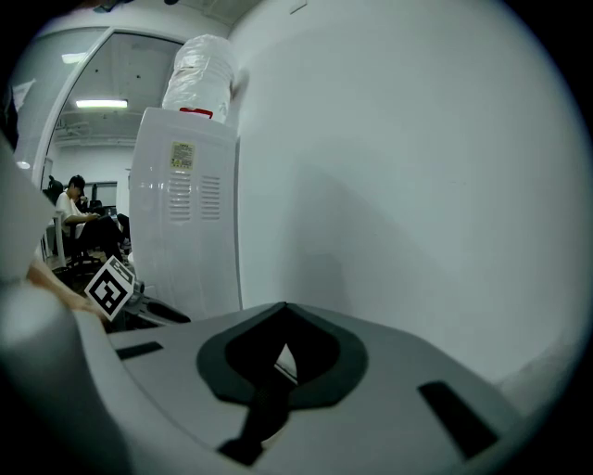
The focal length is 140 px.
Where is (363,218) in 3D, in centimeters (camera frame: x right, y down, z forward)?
(9.4, -2.6, 17.3)

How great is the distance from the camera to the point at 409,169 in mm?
128

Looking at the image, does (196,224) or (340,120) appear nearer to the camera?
(340,120)

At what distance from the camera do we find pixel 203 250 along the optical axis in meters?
0.345

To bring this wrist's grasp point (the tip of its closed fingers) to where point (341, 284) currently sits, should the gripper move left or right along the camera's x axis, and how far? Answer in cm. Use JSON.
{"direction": "right", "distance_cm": 8.2}

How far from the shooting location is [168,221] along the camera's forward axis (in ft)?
0.893

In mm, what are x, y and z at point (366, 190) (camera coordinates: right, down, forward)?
(97, -62, 167)

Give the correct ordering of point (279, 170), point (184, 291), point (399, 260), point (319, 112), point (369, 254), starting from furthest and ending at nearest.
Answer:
point (184, 291), point (279, 170), point (319, 112), point (369, 254), point (399, 260)

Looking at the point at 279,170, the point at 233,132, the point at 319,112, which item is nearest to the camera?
the point at 319,112

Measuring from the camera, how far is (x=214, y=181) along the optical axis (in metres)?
0.342

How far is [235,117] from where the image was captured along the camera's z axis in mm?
370

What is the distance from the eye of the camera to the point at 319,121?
196 mm

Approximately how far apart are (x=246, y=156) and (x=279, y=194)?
185 millimetres

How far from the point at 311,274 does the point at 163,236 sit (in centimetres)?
35.3

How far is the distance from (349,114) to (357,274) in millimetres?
238

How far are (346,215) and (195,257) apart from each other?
37.5 centimetres

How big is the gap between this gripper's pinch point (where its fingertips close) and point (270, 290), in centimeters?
23.3

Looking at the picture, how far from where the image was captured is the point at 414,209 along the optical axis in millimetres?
131

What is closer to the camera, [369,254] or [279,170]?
[369,254]

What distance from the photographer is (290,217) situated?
258 millimetres

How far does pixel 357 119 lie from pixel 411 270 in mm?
218

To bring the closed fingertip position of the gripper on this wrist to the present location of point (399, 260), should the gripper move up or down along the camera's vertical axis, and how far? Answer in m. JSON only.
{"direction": "up", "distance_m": 0.025}

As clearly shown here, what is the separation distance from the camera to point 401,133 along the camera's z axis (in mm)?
124

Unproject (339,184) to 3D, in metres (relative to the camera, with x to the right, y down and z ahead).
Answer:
(0.068, -0.078, 0.190)

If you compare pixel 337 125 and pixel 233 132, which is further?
pixel 233 132

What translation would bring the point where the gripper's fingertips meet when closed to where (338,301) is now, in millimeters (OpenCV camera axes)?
(81, 50, 100)

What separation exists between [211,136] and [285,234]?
0.350 m
